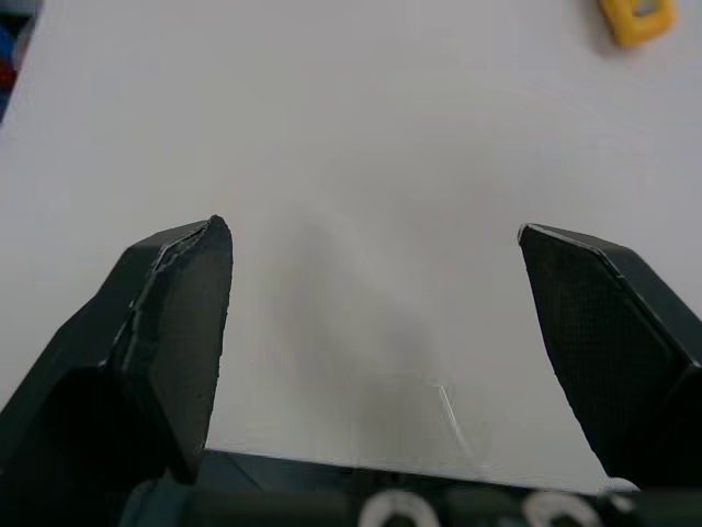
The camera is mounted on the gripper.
How far into the scene is point (312, 440), counting from the camera?
Answer:
~13.2 cm
If I'm looking through this camera, how far away is point (440, 415)?
Answer:
~13.0 cm
What's the range from the camera to point (340, 412)?
Answer:
~13.4 cm
